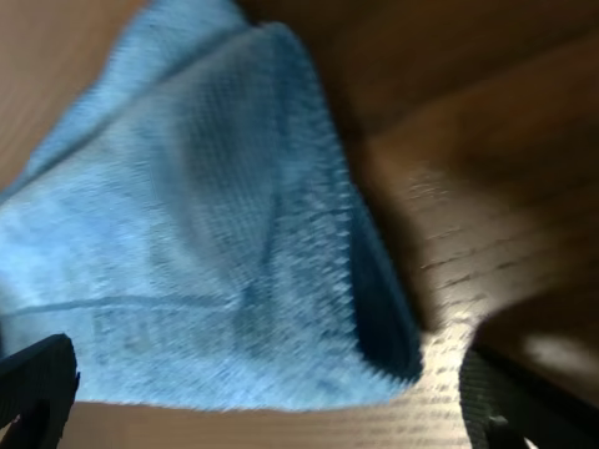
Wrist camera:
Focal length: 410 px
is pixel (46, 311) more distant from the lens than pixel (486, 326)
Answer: yes
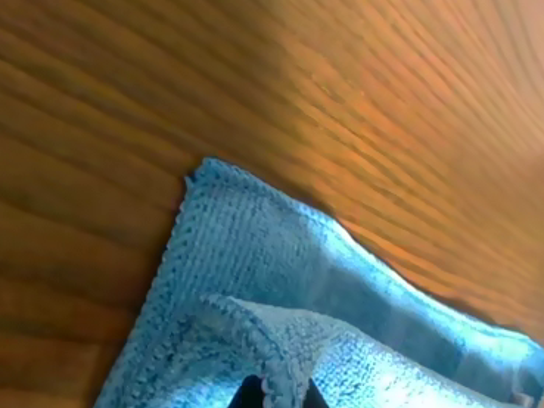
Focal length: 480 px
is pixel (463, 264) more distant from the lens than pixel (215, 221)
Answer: yes
